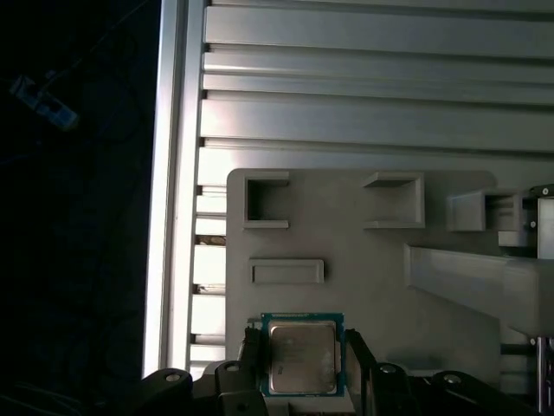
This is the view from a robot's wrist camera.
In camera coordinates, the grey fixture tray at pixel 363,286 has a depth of 27.0cm.
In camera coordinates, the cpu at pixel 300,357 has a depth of 15.0cm.
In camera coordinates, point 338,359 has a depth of 15.0cm.
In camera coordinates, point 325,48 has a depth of 28.5cm.
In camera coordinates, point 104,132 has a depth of 110.4cm.
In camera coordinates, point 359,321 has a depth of 26.9cm.
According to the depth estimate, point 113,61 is 111.8cm from the camera.
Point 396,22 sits 28.6cm from the camera.
